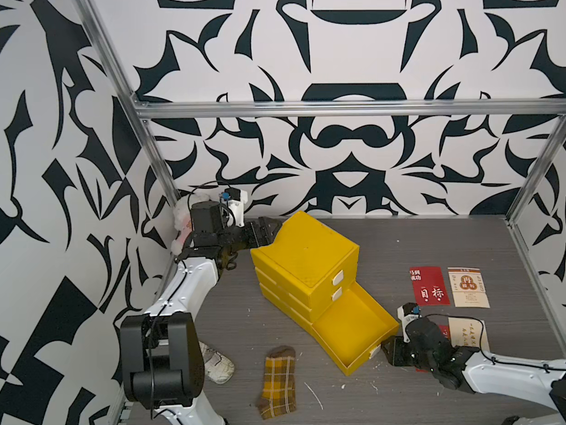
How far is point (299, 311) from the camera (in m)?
0.90
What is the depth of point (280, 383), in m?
0.86
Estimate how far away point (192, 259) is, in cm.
64.8
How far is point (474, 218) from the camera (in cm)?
126.1
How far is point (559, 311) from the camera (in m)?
1.04
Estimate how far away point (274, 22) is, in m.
0.79
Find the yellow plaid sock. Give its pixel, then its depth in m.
(279, 397), 0.833 m
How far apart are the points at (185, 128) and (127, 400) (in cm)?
78.7
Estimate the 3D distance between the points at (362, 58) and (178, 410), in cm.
85.0
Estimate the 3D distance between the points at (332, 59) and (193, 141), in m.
0.47
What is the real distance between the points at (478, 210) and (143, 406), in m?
1.15
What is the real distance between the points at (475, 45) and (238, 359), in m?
0.98
